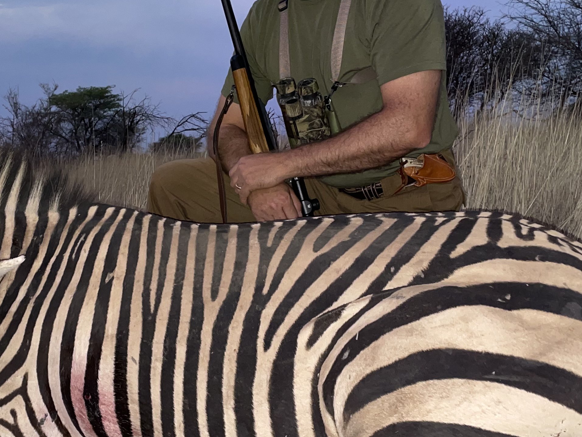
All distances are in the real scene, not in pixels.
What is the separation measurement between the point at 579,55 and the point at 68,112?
998cm

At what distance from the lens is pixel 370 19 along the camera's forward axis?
4.16m

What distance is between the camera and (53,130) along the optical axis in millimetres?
14952

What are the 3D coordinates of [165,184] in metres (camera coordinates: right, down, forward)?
(-0.76, -0.21, 4.91)

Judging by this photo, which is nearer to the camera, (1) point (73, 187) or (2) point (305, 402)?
(2) point (305, 402)

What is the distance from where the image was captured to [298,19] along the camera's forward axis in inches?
178

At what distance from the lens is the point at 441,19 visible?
419cm

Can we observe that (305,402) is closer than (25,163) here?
Yes

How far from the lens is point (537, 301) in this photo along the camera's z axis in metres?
2.52

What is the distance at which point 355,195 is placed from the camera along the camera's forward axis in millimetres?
4439

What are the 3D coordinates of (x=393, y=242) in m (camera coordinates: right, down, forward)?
(0.33, 0.08, 2.72)

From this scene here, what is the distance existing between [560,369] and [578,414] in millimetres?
141

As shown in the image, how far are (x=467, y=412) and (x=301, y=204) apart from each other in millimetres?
1922

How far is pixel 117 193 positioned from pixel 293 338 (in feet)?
21.8

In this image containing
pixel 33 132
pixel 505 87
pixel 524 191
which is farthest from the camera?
pixel 33 132

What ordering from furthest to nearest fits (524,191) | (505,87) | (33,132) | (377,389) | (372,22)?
(33,132) > (505,87) > (524,191) > (372,22) > (377,389)

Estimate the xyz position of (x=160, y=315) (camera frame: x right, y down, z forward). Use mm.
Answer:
(-447, 331, 2766)

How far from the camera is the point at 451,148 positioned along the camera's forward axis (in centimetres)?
489

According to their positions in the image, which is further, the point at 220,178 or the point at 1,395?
the point at 220,178

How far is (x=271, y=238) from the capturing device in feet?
9.23

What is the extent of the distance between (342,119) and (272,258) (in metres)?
1.74

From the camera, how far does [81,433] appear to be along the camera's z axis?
9.43 ft

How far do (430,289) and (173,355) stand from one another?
34.1 inches
